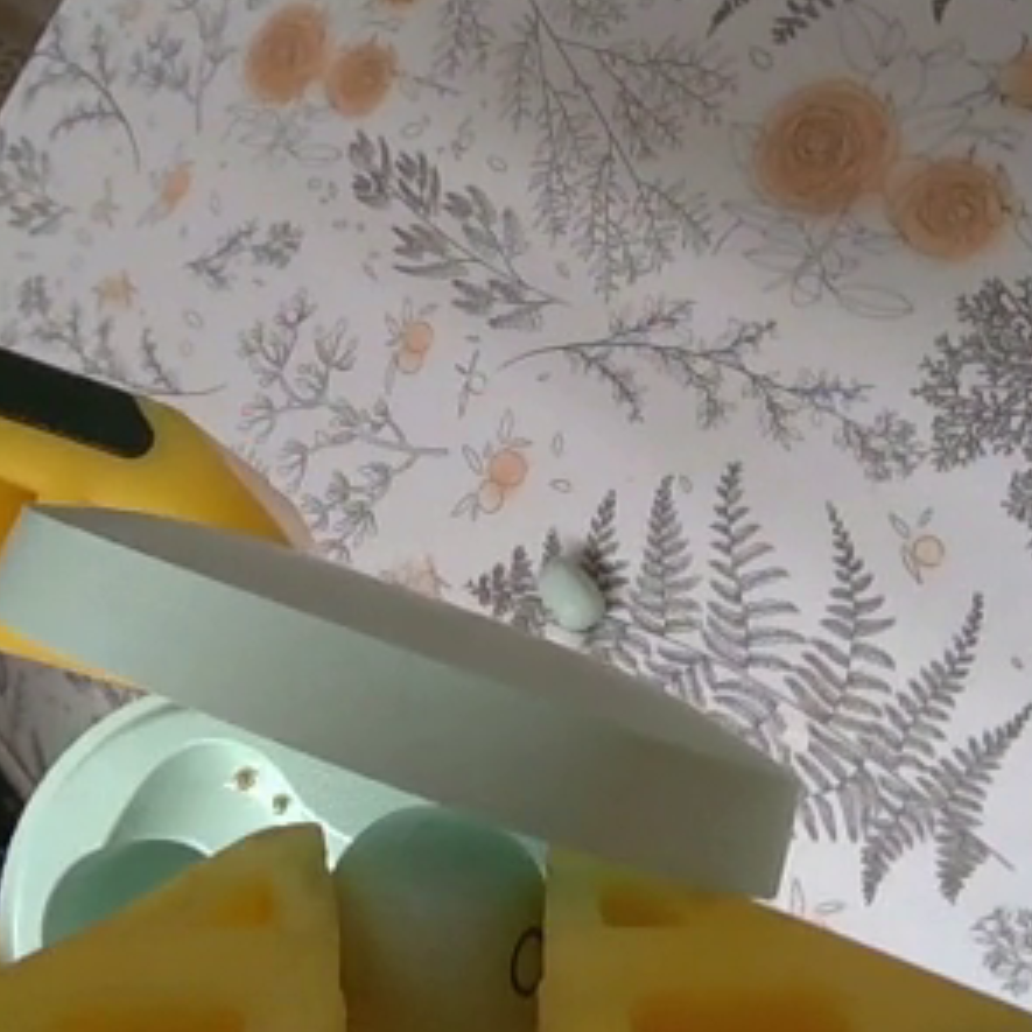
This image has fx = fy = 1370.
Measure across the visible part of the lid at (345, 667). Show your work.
Physical size ≈ 5.4 cm
Endpoints: (7, 543), (788, 831)
Size in the image = √((788 - 7)² + (831 - 543)²) = 832 px
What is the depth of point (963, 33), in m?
0.368
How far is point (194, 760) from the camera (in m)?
0.111
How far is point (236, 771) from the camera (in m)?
0.111
